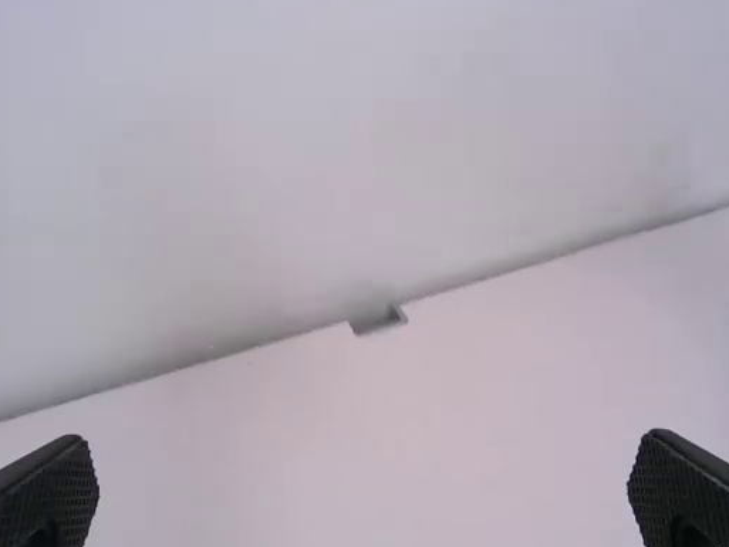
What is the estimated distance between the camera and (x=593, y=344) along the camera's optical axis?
0.61 meters

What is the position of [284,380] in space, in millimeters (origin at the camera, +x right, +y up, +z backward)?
(-84, -112, -585)

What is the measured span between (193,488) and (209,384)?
0.12m

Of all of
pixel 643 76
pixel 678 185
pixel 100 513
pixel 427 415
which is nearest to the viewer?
pixel 100 513

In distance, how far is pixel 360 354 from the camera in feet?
2.01

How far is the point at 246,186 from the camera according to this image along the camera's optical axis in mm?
538

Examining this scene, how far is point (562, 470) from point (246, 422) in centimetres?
29.6

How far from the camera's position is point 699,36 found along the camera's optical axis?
0.65 metres

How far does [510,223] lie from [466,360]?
0.20 meters

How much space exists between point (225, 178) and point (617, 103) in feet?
1.54

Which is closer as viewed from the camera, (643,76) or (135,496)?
(135,496)

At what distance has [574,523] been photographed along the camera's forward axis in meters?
0.46

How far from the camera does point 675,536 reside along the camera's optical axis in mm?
83

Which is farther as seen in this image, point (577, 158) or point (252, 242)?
point (577, 158)

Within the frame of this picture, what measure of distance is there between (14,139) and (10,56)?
2.57 inches

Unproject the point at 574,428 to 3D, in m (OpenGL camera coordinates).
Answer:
(0.199, -0.147, -0.528)

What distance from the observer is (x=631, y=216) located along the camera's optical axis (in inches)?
31.06

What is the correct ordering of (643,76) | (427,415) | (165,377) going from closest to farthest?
(427,415) < (165,377) < (643,76)

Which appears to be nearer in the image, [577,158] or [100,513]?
[100,513]

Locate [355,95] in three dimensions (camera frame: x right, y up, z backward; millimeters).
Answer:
(-8, 170, -529)

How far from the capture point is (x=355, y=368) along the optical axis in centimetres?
59.4

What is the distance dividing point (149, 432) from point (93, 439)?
5.3cm

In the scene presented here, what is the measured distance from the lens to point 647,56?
638 mm
